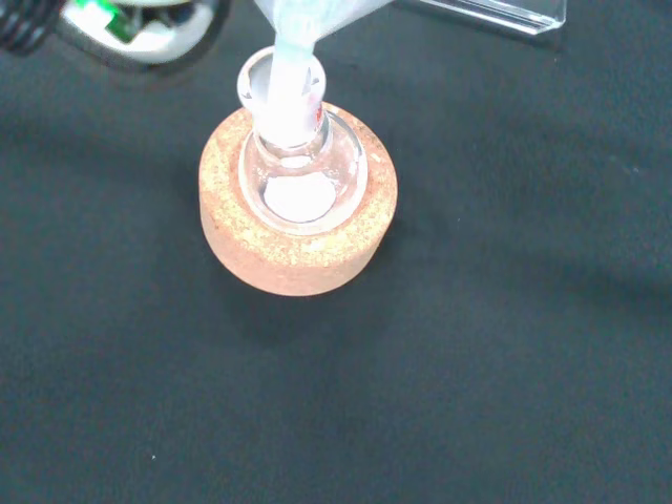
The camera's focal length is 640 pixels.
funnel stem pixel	column 289, row 57
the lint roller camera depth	Lint roller not visible.
